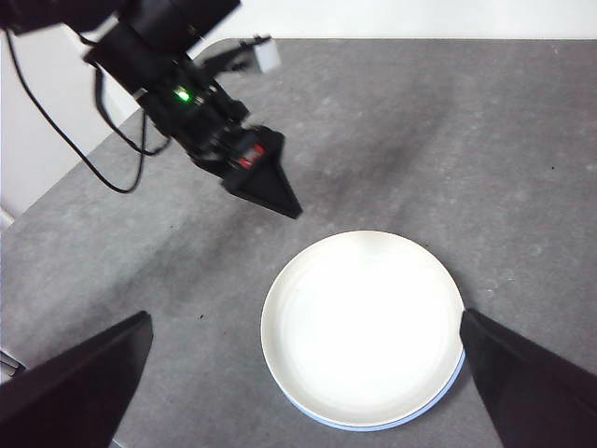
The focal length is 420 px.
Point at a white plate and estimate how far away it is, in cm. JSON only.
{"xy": [364, 310], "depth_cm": 44.7}
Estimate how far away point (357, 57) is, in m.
0.780
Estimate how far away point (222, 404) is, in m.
0.430
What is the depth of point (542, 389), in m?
0.086
